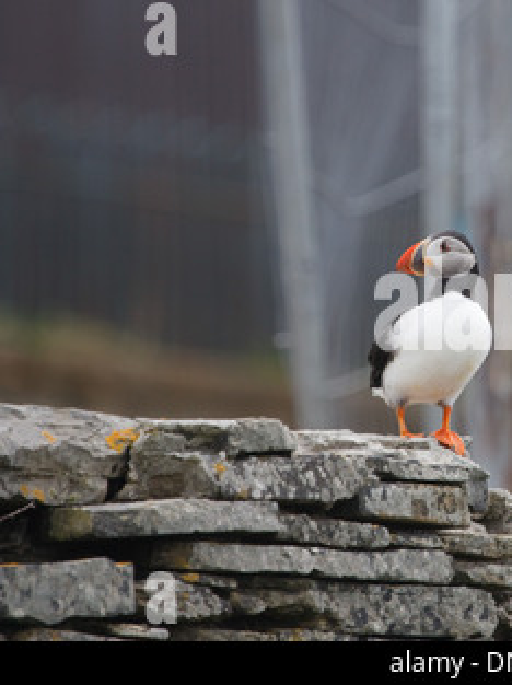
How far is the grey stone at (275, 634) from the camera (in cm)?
792.0
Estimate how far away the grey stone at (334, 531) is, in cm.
821.1
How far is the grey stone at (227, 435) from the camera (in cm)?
812.5
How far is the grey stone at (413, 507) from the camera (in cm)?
852.3
